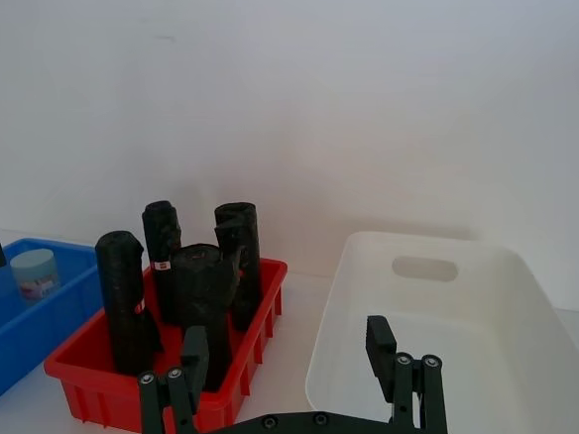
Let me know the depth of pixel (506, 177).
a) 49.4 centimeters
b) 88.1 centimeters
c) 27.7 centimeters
a)
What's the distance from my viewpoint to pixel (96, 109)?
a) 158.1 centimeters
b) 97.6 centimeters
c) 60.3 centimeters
c)
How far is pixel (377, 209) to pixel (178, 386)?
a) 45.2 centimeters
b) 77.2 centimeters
a)
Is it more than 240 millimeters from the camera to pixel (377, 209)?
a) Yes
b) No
a)
